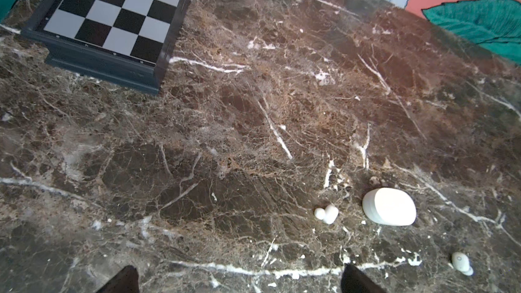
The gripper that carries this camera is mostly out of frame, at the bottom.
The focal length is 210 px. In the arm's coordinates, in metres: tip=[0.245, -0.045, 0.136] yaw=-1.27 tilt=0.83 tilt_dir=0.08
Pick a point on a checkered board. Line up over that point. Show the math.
Checkered board: pixel (112, 15)
Spot straight below the gripper: (205, 254)
Offset right in the image ≈ -0.116 m
Offset up in the image ≈ 0.232 m
Image right, in the arm's axes = (cos(yaw), sin(yaw)) = (cos(-1.27), sin(-1.27)) = (0.296, -0.955)
Image up, in the arm's axes = (-sin(yaw), cos(yaw)) = (0.955, 0.296)
Move = offset right × image right + offset up × image up = -0.116 × (0.296, -0.955) + 0.232 × (0.955, 0.296) = (0.187, 0.179) m
Target = tip + move = (0.245, -0.045) + (0.187, 0.179) = (0.432, 0.134) m
Distance to move = √(0.187² + 0.179²) = 0.259 m
Already lined up (within 0.02 m)? 0.259 ≥ 0.02, so no
